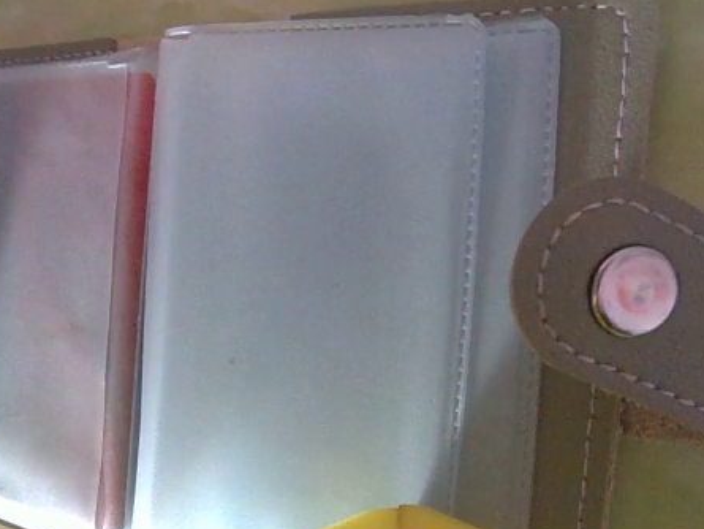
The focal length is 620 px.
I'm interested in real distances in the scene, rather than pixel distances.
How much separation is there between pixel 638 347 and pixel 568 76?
0.044 m

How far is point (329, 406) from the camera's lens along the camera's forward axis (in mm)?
96

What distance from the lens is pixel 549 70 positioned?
0.292 ft

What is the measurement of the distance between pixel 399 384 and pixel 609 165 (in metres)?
0.044

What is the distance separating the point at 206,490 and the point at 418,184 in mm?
61

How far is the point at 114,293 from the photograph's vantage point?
4.63 inches

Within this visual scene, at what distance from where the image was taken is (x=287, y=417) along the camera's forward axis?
99mm

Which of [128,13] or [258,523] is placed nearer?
[258,523]

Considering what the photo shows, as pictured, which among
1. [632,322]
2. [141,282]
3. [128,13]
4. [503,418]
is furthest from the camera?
[128,13]

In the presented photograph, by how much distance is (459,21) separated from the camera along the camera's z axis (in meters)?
0.094

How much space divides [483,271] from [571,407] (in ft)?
0.076

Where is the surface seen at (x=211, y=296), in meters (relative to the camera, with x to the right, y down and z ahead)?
(-0.024, 0.006, 0.105)

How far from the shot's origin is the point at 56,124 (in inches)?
5.06

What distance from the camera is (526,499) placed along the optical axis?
85 millimetres

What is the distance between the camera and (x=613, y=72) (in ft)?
0.293

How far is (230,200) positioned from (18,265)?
55 millimetres

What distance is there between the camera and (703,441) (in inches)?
3.12

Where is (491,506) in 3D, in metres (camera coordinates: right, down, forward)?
(0.020, 0.035, 0.086)

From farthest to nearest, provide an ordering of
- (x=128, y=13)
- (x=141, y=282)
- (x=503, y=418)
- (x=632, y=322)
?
1. (x=128, y=13)
2. (x=141, y=282)
3. (x=503, y=418)
4. (x=632, y=322)

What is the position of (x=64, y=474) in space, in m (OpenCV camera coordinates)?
(-0.055, 0.040, 0.119)

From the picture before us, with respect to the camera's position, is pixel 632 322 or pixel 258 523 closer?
pixel 632 322

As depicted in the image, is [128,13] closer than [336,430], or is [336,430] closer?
[336,430]

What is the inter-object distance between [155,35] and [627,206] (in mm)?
105
